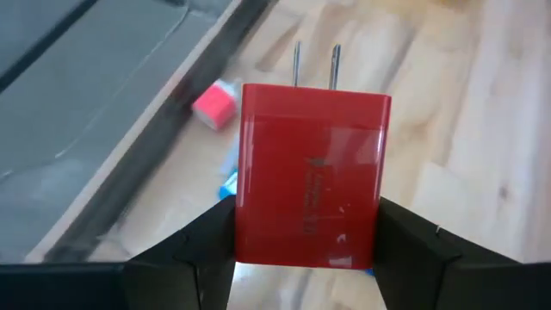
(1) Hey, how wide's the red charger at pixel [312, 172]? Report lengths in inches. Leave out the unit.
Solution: 1.7
